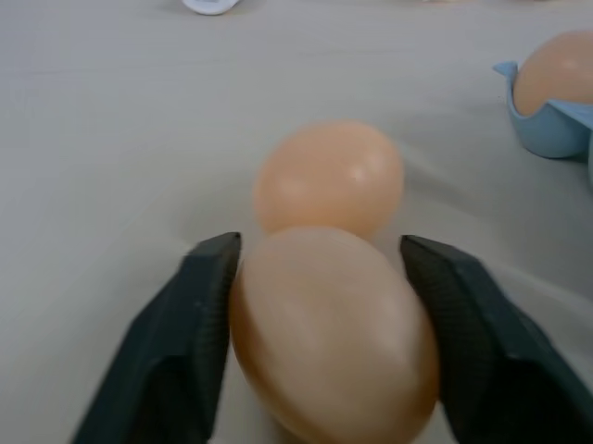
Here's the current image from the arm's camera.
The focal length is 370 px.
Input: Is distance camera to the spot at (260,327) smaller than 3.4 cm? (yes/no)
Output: no
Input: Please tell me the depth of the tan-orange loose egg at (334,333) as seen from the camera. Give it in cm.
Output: 6.7 cm
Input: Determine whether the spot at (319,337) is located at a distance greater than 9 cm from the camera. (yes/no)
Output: no
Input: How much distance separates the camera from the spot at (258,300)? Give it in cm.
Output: 7.5 cm
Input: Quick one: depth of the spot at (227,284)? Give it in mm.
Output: 79 mm
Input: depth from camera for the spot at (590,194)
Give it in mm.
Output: 150 mm
